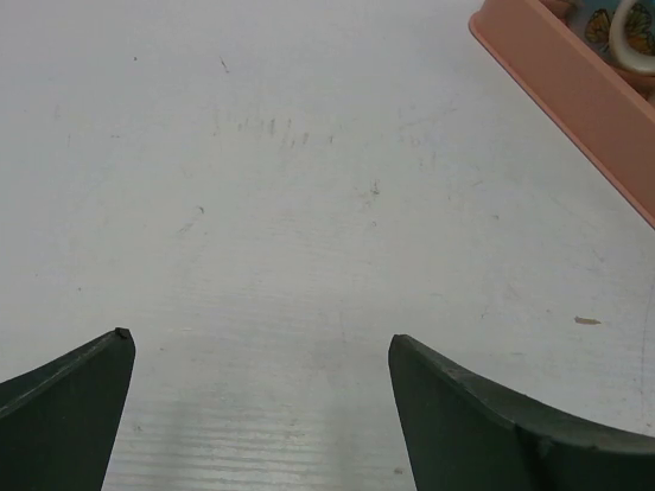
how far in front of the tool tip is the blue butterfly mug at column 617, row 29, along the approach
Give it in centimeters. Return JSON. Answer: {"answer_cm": 22}
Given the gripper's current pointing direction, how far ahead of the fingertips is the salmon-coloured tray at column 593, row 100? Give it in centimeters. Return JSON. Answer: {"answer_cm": 17}
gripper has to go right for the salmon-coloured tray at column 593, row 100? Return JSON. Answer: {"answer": true}
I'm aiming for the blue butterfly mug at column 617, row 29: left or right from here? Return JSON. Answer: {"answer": "right"}
